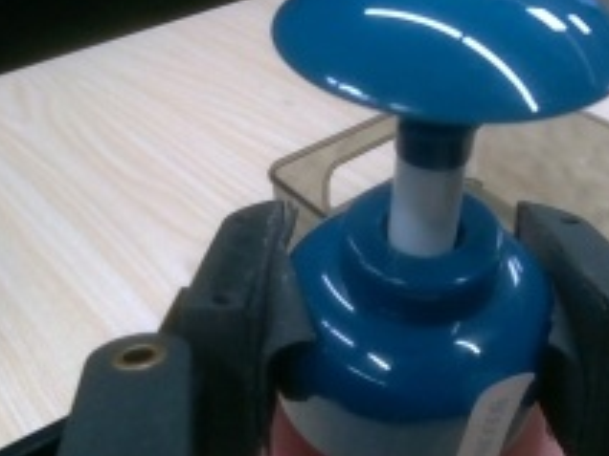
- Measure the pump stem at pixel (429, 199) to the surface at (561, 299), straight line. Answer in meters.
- 0.028 m.
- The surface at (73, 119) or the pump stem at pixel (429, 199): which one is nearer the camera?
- The pump stem at pixel (429, 199).
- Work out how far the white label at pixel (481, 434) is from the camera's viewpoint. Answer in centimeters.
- 7.6 cm.
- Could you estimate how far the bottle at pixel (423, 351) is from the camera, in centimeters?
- 7.6 cm.
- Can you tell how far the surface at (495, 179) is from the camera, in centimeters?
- 37.3 cm.
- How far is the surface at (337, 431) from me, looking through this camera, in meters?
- 0.081 m.
